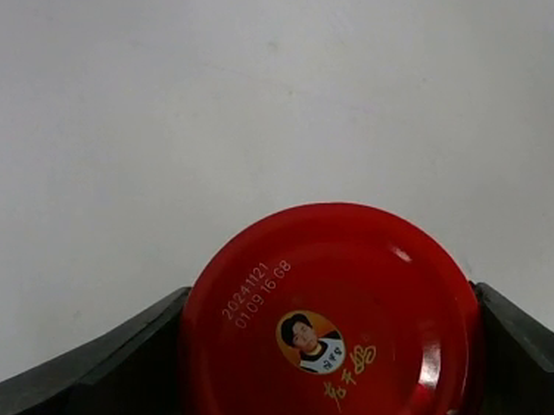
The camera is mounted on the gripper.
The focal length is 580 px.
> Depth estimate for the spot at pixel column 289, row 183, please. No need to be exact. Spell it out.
twenty-eight centimetres
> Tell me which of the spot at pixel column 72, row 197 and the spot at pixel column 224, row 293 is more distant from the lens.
the spot at pixel column 72, row 197
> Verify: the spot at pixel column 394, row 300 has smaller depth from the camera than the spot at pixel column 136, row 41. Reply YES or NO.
YES
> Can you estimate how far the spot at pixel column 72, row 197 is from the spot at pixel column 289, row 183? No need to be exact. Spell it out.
eleven centimetres
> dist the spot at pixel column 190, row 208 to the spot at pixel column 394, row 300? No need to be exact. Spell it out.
eighteen centimetres
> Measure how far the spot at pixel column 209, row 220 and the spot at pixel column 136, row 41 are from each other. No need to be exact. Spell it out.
eleven centimetres
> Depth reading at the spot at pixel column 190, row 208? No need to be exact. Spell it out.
twenty-nine centimetres
